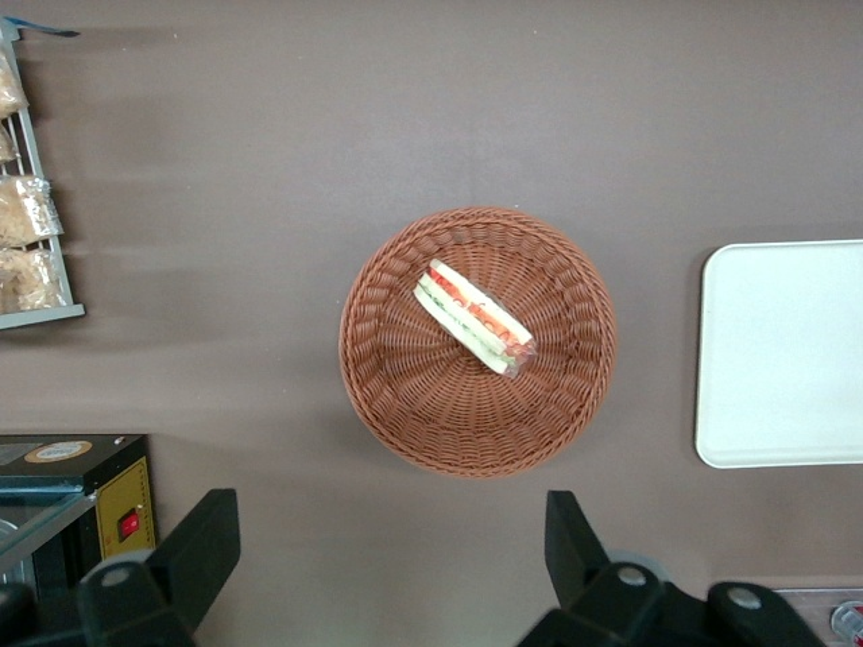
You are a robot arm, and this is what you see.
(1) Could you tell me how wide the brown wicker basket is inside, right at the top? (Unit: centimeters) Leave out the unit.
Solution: 27.3
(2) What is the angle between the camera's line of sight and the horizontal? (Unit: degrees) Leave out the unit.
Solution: 82
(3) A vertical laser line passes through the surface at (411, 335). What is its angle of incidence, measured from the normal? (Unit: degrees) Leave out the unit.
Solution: 2
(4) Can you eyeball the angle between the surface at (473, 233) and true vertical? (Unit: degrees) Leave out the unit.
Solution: 28
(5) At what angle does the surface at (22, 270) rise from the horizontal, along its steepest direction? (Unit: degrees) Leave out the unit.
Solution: 14
